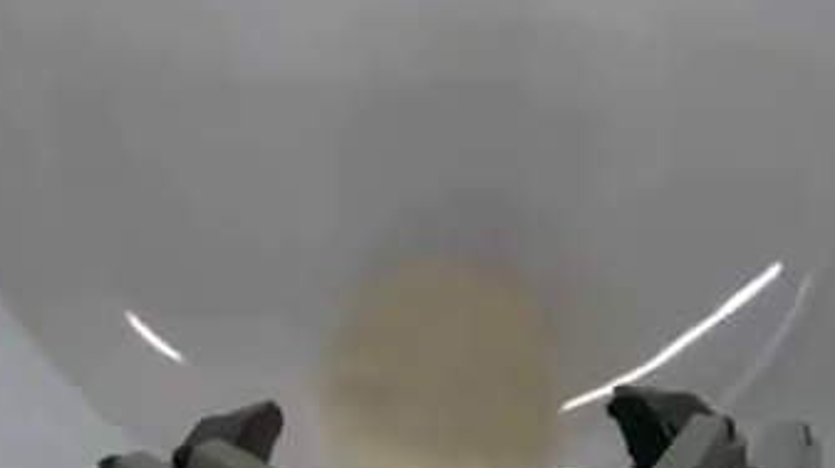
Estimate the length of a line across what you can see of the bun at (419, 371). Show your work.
Real span ≈ 8.3 cm
Edges: (326, 376), (557, 365)
Span in pixels = sqrt((557 - 326)^2 + (376 - 365)^2) = 231 px
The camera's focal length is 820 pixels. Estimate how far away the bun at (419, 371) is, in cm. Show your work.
Distance = focal length * real span / span in pixels = 820 * 8.3 / 231 = 29.5 cm
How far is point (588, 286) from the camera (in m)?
0.30
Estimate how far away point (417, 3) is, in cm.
30.0
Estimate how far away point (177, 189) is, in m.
0.29
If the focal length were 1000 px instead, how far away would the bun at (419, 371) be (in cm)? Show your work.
Distance = focal length * real span / span in pixels = 1000 * 8.3 / 231 = 35.9 cm
